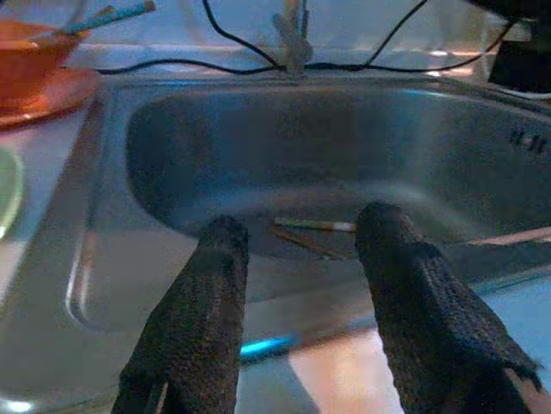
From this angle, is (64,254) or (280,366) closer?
(280,366)

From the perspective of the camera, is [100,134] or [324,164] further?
[324,164]

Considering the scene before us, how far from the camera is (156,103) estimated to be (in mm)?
387

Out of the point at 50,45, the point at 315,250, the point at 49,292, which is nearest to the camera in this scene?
the point at 49,292

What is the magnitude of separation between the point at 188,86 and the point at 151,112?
7.6 centimetres

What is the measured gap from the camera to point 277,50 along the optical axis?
0.52 metres

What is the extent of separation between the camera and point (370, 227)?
9.5 cm

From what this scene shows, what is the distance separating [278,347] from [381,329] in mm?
39

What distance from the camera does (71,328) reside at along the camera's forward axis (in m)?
0.11

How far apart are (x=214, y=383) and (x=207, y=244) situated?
1.27 inches

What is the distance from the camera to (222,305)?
69 mm

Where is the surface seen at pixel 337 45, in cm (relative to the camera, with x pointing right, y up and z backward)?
(9.7, 26.2, -56.1)

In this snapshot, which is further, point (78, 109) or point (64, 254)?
point (78, 109)

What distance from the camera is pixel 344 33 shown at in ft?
1.81

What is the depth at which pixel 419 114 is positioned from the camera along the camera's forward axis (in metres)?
0.52

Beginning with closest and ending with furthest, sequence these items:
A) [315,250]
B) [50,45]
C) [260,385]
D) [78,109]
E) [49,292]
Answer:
[260,385], [49,292], [50,45], [78,109], [315,250]

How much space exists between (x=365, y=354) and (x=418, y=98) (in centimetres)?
49.2

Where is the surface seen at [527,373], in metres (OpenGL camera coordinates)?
(0.039, -0.026, -0.054)

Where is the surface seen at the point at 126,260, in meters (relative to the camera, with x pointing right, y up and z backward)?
(-0.062, -0.022, -0.145)

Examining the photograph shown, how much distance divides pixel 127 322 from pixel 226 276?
0.06 meters

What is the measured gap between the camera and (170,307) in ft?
0.22

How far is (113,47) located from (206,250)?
1.585 feet

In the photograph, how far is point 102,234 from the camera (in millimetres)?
160
